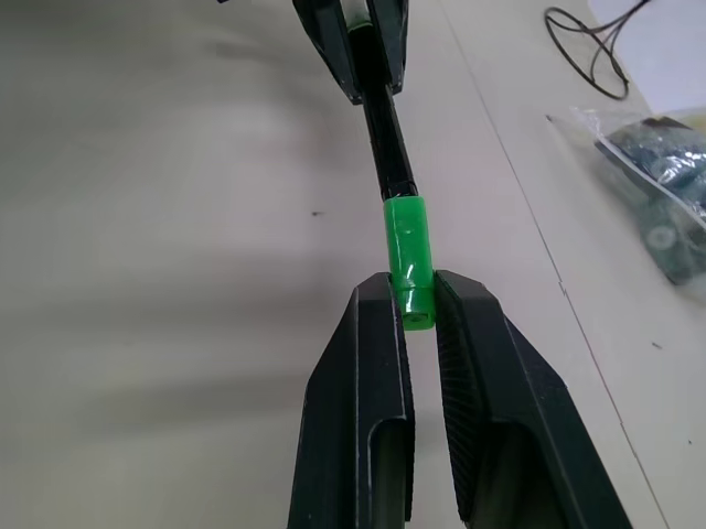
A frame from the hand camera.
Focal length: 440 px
Tell me whether the point at (673, 227) is closer to the camera than the cap at (407, 261). (Y/N)

N

what is distance between the point at (504, 366) and the cap at (407, 261)
In m, please.

0.041 m

0.1 m — is the point at (252, 270) closer than that to the camera? (Y/N)

N

Estimate how far from the lens the point at (243, 288) is. In m, please.

0.187 m

Estimate, in the real 3D scene, the distance from the point at (673, 227) to the point at (343, 346). In m, please.

0.408 m

distance from camera to the point at (504, 366) (m)?

0.065 m

